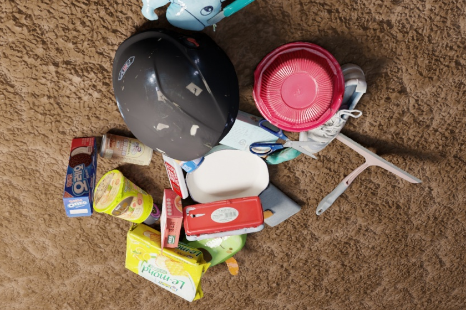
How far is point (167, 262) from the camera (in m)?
1.335
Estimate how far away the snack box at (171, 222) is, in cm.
129.7
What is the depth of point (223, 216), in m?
1.245
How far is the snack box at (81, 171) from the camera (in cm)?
112.8
